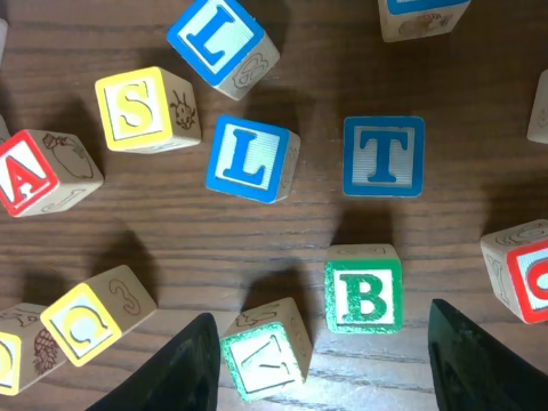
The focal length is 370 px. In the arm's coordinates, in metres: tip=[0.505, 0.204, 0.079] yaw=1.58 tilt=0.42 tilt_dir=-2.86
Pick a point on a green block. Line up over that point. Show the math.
Green block: pixel (363, 272)
Spot straight below the gripper: (328, 287)
Gap right in the picture ≈ 0.014 m
Gap up in the picture ≈ 0.007 m
Picture right, in the arm's axes = (cos(yaw), sin(yaw)) = (cos(1.58), sin(1.58)) = (-0.009, 1.000)
Picture up, in the arm's axes = (-sin(yaw), cos(yaw)) = (-1.000, -0.009)
Move = gap right * picture right + gap up * picture up = 0.014 * (-0.009, 1.000) + 0.007 * (-1.000, -0.009) = (-0.007, 0.014) m
New position = tip + move = (0.505, 0.204) + (-0.007, 0.014) = (0.498, 0.218) m
Length of the move = sqrt((-0.007)^2 + 0.014^2) = 0.016 m
Lined up before moving (within 0.02 m)? 0.016 < 0.02, so yes
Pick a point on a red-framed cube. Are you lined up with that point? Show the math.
Red-framed cube: pixel (538, 252)
Spot straight below the gripper: (328, 287)
Gap right in the picture ≈ 0.078 m
Gap up in the picture ≈ 0.016 m
Picture right, in the arm's axes = (cos(yaw), sin(yaw)) = (cos(1.58), sin(1.58)) = (-0.009, 1.000)
Picture up, in the arm's axes = (-sin(yaw), cos(yaw)) = (-1.000, -0.009)
Move = gap right * picture right + gap up * picture up = 0.078 * (-0.009, 1.000) + 0.016 * (-1.000, -0.009) = (-0.017, 0.078) m
New position = tip + move = (0.505, 0.204) + (-0.017, 0.078) = (0.488, 0.282) m
Length of the move = sqrt((-0.017)^2 + 0.078^2) = 0.080 m
Lined up (within 0.02 m)? 0.080 >= 0.02, so no
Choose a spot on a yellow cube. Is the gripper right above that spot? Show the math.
Yellow cube: pixel (147, 107)
Spot straight below the gripper: (328, 287)
Gap right in the picture ≈ -0.073 m
Gap up in the picture ≈ 0.072 m
Picture right, in the arm's axes = (cos(yaw), sin(yaw)) = (cos(1.58), sin(1.58)) = (-0.009, 1.000)
Picture up, in the arm's axes = (-sin(yaw), cos(yaw)) = (-1.000, -0.009)
Move = gap right * picture right + gap up * picture up = -0.073 * (-0.009, 1.000) + 0.072 * (-1.000, -0.009) = (-0.071, -0.074) m
New position = tip + move = (0.505, 0.204) + (-0.071, -0.074) = (0.434, 0.130) m
Length of the move = sqrt((-0.071)^2 + (-0.074)^2) = 0.103 m
Lined up (within 0.02 m)? 0.103 >= 0.02, so no
